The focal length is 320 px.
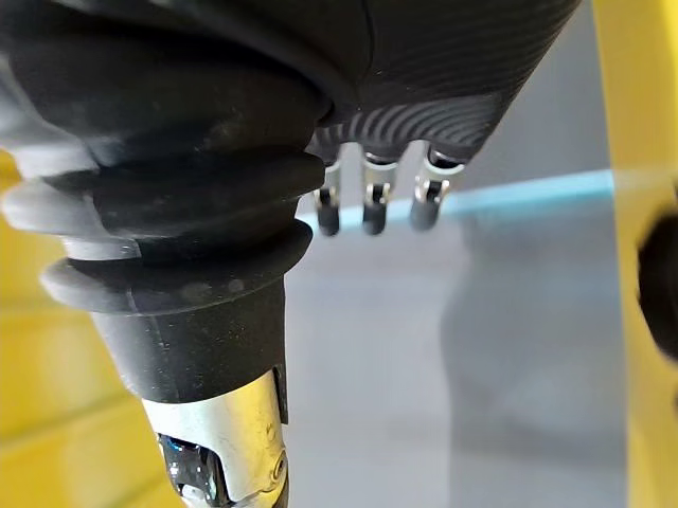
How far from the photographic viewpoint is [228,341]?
0.238 feet

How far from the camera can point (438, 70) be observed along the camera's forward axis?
0.073 m

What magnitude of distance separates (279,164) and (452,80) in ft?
0.161

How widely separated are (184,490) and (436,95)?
11.9 centimetres

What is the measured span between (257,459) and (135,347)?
44mm

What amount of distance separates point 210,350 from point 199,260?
22 millimetres

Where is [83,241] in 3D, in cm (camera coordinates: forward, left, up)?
(5.5, 4.2, 0.4)

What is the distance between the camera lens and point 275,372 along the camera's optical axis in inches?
3.31

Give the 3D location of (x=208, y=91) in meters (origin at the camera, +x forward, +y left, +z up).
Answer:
(0.046, 0.017, 0.026)

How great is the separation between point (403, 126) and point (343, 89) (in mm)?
37

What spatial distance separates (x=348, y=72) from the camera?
0.061 m

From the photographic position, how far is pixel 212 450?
0.258 ft

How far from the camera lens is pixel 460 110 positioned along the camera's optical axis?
89 mm

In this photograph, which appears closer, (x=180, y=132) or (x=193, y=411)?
(x=180, y=132)

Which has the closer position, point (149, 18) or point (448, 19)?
point (149, 18)

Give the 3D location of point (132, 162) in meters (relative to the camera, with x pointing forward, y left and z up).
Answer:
(0.049, 0.030, 0.016)

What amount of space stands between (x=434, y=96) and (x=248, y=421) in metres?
0.094

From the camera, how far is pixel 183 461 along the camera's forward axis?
79mm

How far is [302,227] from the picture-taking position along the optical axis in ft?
0.265

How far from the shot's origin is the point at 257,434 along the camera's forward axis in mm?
84
